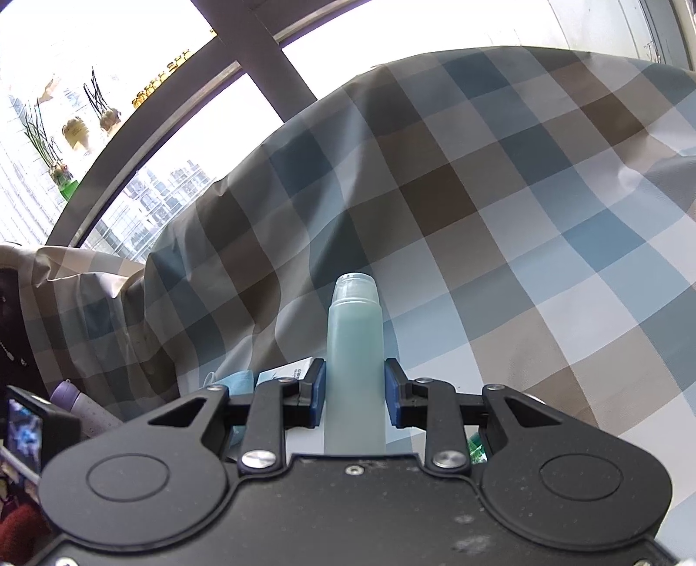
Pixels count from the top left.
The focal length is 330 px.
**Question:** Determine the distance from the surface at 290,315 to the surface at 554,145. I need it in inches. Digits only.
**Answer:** 13.5

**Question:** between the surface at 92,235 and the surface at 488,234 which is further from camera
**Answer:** surface at 92,235

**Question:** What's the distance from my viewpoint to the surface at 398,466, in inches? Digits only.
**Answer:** 2.4

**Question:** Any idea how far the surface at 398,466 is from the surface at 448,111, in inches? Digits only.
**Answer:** 14.2

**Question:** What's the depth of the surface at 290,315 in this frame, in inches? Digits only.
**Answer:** 13.3

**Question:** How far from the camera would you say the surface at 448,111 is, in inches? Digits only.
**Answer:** 12.4

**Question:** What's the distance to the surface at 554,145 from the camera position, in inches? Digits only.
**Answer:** 10.9

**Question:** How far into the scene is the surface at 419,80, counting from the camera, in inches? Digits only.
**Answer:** 12.7

